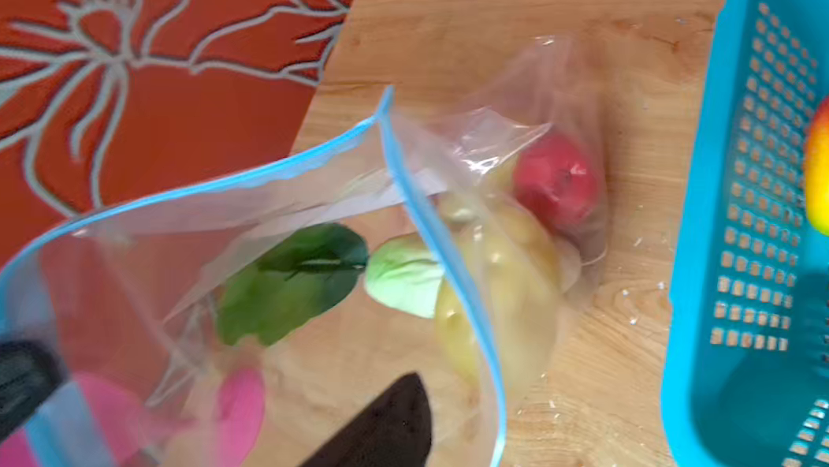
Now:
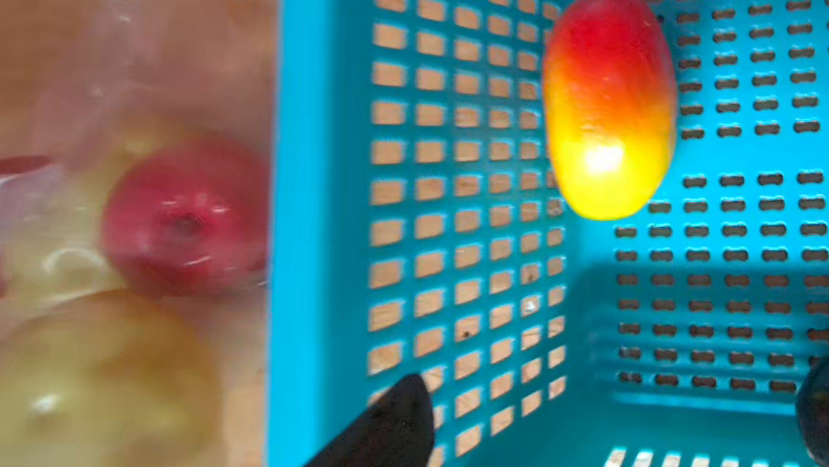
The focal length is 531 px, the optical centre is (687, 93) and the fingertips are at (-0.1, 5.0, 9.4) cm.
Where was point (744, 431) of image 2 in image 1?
out of view
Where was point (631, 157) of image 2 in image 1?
out of view
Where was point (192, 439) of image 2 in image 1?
[547, 312]
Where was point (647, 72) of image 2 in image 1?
out of view
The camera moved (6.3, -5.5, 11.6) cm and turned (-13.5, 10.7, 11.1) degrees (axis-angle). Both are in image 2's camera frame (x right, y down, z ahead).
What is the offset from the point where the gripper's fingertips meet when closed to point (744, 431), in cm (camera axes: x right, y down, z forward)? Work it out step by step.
Same point in image 1: out of view, so can't triangulate
Depth: about 19.4 cm
Right of the camera: about 2.1 cm
Down from the camera: about 11.6 cm
Offset = (right, down, depth) - fingertips = (2.1, 11.6, 19.4) - (-0.1, 5.0, 9.4) = (2.2, 6.6, 10.0) cm
Is that point where the fingertips would close? no
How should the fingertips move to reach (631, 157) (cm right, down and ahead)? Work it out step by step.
Same point in image 1: out of view, so can't triangulate
Depth: about 18.1 cm
Right of the camera = (x - centre x) * depth / focal length = (631 - 687) * 18.1 / 531 = -1.9 cm
Down from the camera = (y - centre y) * depth / focal length = (157 - 93) * 18.1 / 531 = 2.2 cm
Offset = (right, down, depth) - fingertips = (-1.9, 2.2, 18.1) - (-0.1, 5.0, 9.4) = (-1.8, -2.8, 8.7) cm
Is that point where the fingertips would close? no
